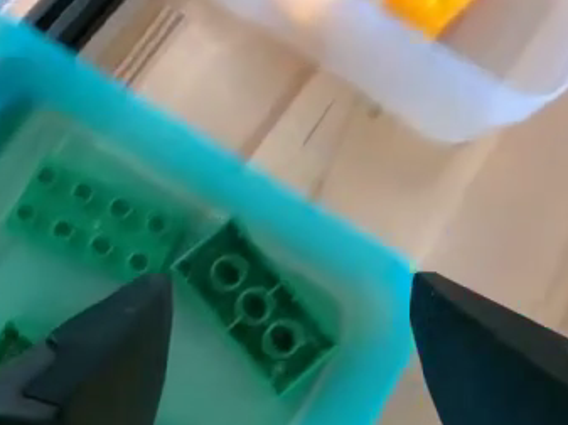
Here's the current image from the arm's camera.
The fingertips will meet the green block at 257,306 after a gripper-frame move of 0.008 m left, 0.054 m down and 0.089 m forward.
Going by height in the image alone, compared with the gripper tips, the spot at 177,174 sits higher.
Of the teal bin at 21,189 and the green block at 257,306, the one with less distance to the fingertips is the green block.
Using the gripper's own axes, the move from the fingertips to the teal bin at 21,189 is 0.111 m left, 0.020 m down and 0.128 m forward.
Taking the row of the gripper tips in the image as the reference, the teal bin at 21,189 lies above it.
